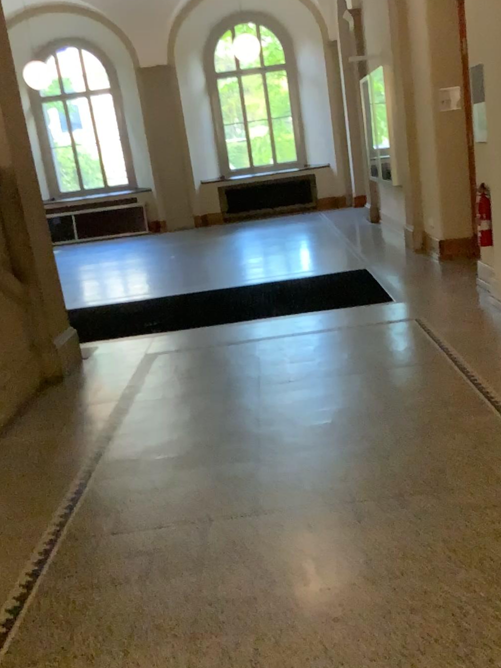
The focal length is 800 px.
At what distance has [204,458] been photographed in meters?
3.89

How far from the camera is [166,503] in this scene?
3.45 meters

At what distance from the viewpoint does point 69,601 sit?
9.11 ft

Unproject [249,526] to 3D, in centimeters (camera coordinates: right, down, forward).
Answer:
(0, 76, 314)

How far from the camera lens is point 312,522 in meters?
3.09

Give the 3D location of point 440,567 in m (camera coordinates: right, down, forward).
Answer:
(0.64, 0.78, 2.63)

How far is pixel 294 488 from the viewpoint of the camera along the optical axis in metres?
3.42

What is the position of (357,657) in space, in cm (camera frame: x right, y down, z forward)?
(31, 92, 225)

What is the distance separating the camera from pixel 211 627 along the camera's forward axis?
2499 millimetres

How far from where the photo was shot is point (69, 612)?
270 centimetres

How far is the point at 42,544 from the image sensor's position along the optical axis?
127 inches

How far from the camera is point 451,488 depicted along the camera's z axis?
3.19 metres
